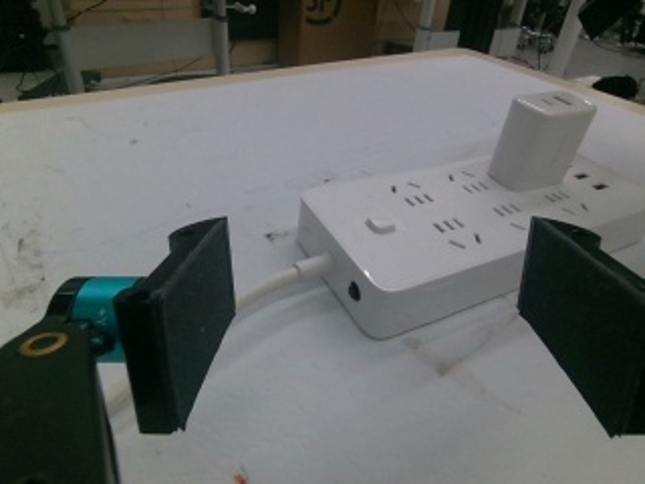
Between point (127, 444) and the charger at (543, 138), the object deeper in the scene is the charger at (543, 138).
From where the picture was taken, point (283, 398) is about 169 mm away.
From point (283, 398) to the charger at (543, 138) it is 190 mm.
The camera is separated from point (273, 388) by 172 mm.
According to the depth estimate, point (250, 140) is 348 mm from the camera.
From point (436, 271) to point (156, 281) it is 139 mm.
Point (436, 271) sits 191 mm from the camera.
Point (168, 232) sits 246 mm from the camera.
